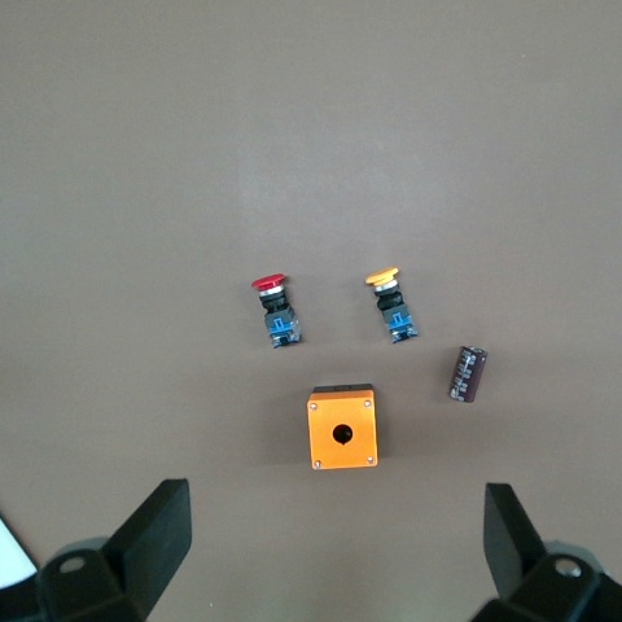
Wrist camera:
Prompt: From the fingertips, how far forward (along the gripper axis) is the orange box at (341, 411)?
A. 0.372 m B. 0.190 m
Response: A

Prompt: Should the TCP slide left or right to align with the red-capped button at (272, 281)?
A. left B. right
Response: A

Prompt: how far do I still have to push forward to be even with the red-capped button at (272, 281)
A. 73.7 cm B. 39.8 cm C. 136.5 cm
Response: B

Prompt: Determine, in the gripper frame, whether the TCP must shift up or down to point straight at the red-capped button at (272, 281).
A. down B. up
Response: B

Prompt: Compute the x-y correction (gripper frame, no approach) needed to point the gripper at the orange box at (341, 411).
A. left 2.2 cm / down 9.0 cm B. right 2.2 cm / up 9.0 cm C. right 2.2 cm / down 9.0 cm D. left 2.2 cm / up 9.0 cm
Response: A

